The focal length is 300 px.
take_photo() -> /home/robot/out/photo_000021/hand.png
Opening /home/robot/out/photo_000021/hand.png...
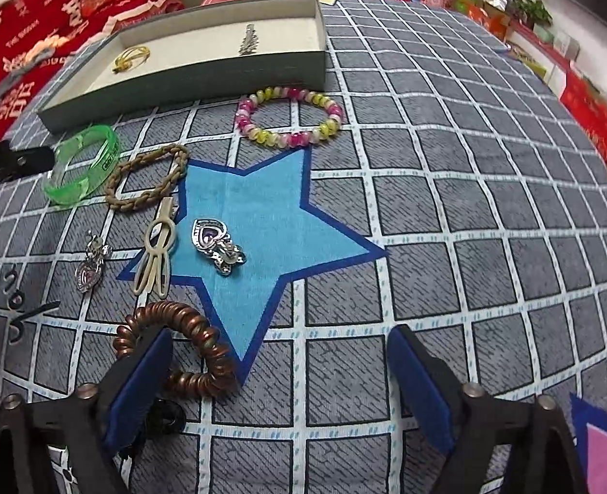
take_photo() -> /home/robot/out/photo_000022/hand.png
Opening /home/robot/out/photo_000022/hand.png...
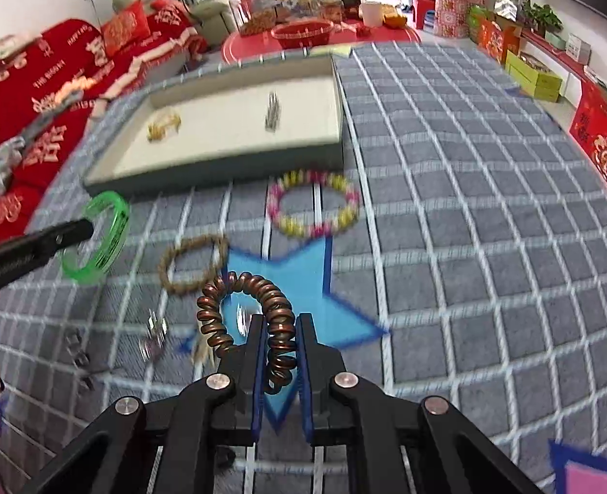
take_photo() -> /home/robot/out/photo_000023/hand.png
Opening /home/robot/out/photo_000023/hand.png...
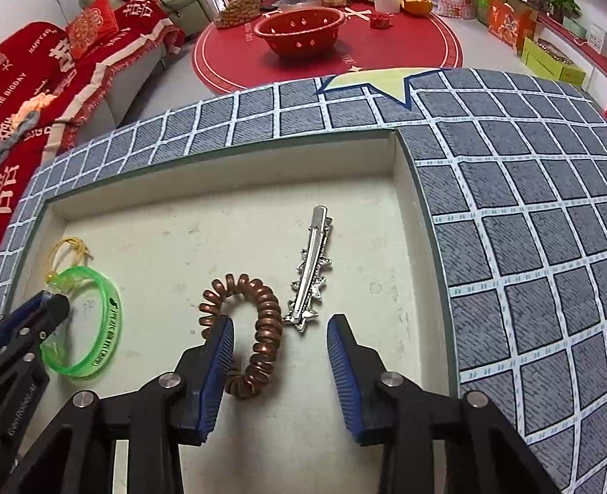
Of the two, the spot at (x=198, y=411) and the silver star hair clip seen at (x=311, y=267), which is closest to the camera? spot at (x=198, y=411)
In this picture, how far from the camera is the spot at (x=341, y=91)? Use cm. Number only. 23.3
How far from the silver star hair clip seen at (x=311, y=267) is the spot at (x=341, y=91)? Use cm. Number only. 17.1
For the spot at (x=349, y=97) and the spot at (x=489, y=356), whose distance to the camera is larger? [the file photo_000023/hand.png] spot at (x=349, y=97)
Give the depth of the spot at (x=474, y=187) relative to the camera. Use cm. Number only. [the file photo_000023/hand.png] 16.3
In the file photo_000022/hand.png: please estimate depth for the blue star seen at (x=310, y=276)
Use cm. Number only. 20.0
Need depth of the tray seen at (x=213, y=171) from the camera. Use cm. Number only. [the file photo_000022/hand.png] 25.2
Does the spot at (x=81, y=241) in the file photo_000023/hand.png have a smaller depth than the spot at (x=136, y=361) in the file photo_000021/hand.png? No.
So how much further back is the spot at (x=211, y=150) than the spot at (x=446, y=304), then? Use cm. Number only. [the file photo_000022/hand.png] 12.3
